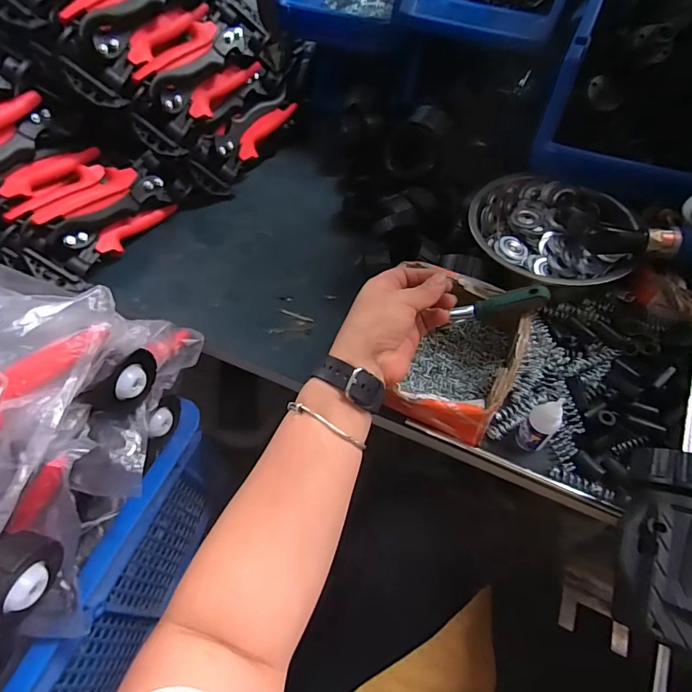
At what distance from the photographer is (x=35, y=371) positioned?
364 mm

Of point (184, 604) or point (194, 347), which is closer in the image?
point (184, 604)

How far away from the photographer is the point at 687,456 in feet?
1.00

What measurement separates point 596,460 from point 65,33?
0.73 m

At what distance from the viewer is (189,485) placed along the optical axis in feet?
1.98

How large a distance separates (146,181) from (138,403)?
1.054 feet

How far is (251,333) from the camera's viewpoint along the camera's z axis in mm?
509

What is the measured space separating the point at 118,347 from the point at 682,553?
462 millimetres

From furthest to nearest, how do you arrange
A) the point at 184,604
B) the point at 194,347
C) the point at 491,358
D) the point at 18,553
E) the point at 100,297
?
the point at 194,347
the point at 491,358
the point at 100,297
the point at 18,553
the point at 184,604

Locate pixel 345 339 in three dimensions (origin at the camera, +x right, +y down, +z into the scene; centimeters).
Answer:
(0.0, -0.6, 33.8)

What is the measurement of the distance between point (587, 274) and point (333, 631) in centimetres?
45.0

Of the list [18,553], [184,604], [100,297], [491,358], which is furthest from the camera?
[491,358]

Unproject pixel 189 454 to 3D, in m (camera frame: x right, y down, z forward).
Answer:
(-0.204, 0.140, 0.560)

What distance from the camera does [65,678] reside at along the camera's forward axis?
1.531 feet

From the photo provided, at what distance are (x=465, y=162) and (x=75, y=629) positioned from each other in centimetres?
66.3

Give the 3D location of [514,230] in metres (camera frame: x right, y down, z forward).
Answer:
(0.206, -0.142, 0.524)

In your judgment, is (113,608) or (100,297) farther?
(113,608)

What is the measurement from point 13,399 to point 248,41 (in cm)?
54.9

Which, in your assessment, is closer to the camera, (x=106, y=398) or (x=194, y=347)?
(x=106, y=398)

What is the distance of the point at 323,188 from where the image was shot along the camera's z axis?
0.66 m

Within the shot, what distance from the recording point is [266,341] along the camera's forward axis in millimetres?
504

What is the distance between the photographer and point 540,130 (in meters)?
0.49

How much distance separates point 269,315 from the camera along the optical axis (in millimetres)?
522
